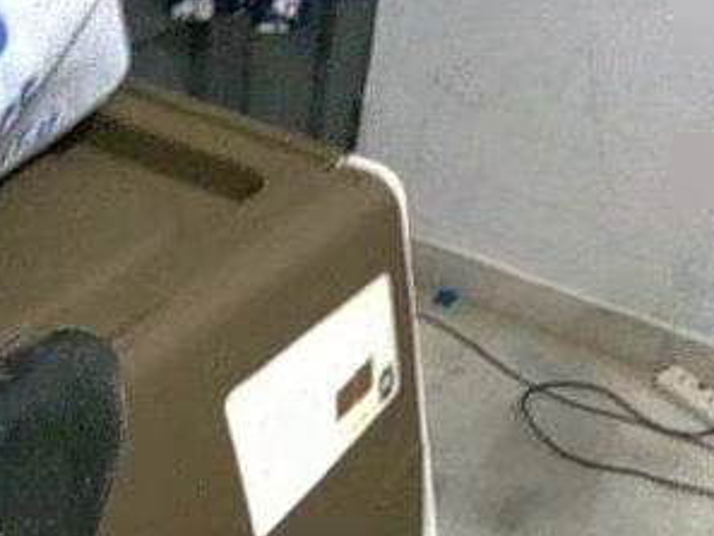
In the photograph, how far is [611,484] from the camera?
3.915 feet

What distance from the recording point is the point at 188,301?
0.27 meters

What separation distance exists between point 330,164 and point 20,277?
0.385 ft

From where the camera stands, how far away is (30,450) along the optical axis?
7.5 cm

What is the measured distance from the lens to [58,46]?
12.39 inches

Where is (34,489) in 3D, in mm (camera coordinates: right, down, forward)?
(-25, 17, 76)

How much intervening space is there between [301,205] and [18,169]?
0.334 feet

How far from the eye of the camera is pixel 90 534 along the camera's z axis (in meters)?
0.10

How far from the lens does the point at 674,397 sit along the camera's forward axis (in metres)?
1.34

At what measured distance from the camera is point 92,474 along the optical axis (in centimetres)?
9.3

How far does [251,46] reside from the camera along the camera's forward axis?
113.9 cm

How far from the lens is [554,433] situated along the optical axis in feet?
4.12

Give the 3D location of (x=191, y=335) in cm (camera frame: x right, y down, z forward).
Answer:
(-4.4, 1.8, 26.3)

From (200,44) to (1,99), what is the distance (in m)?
0.78

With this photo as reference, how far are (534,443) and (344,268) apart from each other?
96.3 cm

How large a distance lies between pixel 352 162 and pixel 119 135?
0.09 meters

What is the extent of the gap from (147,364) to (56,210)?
0.10m

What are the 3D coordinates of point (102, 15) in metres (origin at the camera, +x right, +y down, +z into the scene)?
(-0.090, -0.088, 0.352)

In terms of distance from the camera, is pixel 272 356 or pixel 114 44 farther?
pixel 114 44
